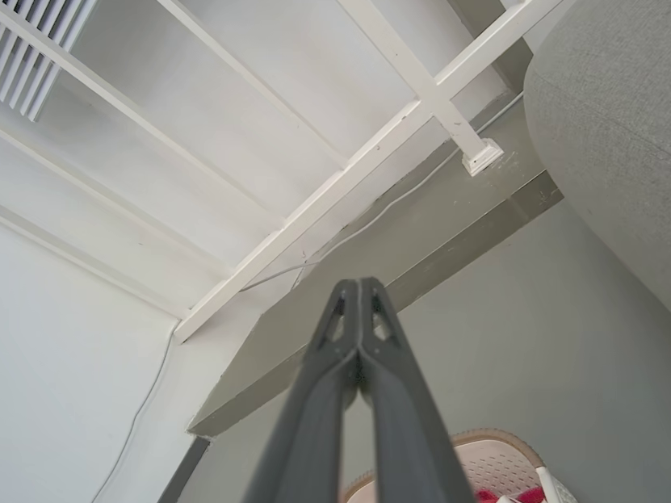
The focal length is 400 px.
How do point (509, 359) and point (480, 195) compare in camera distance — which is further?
point (480, 195)

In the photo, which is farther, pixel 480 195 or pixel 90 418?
pixel 90 418

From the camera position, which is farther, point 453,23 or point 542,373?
point 453,23

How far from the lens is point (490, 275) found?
2.204 feet

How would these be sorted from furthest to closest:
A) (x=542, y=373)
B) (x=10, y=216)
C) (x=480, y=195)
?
(x=10, y=216) > (x=480, y=195) > (x=542, y=373)

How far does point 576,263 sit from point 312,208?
48.7 centimetres

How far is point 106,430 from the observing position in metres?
0.945

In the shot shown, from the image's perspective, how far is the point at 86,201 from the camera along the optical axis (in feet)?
2.984

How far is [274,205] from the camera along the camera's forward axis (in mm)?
1068

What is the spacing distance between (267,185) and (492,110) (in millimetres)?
572

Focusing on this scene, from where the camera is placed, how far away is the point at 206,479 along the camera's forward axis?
0.986 metres

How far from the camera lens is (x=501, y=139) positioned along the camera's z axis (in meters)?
0.756

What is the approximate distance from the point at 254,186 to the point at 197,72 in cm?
29.5

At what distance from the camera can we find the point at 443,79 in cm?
66.9

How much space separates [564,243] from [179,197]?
0.879 metres

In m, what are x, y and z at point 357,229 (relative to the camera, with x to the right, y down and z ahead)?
(0.057, -0.054, 1.002)

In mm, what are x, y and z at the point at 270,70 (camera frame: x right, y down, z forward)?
(-143, -404, 889)

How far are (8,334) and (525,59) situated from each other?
1.241m

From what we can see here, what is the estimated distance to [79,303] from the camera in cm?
91.2

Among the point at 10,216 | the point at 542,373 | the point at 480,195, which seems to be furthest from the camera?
the point at 10,216

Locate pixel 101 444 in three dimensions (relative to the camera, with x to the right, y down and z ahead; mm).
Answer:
(-565, 467, 941)

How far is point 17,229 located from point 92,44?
1.397 feet

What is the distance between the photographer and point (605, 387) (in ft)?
1.444
